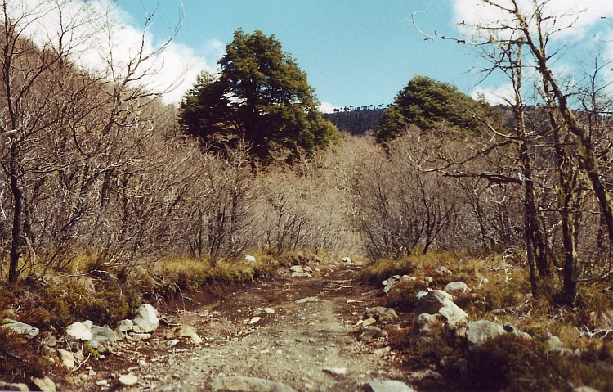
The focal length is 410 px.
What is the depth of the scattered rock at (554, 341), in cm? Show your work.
Edges: (549, 332), (549, 350)
Actual span ~ 18.5 cm
Span in the image = 350 - 332 = 18 px
Depth = focal length * actual span / span in the image = 410 * 18.5 / 18 = 421.4 cm
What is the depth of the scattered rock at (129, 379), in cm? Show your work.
Edges: (118, 381), (138, 378)
Actual span ~ 22.0 cm
Span in the image = sqrt((138 - 118)**2 + (381 - 378)**2) = 20 px
Depth = focal length * actual span / span in the image = 410 * 22.0 / 20 = 451.0 cm
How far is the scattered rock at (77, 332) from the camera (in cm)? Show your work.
Edges: (65, 329), (92, 334)
Actual span ~ 34.7 cm
Span in the image = sqrt((92 - 65)**2 + (334 - 329)**2) = 27 px
Depth = focal length * actual span / span in the image = 410 * 34.7 / 27 = 526.9 cm
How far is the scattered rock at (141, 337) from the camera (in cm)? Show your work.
Edges: (128, 334), (151, 336)
Actual span ~ 35.0 cm
Span in the image = sqrt((151 - 128)**2 + (336 - 334)**2) = 23 px
Depth = focal length * actual span / span in the image = 410 * 35.0 / 23 = 623.9 cm
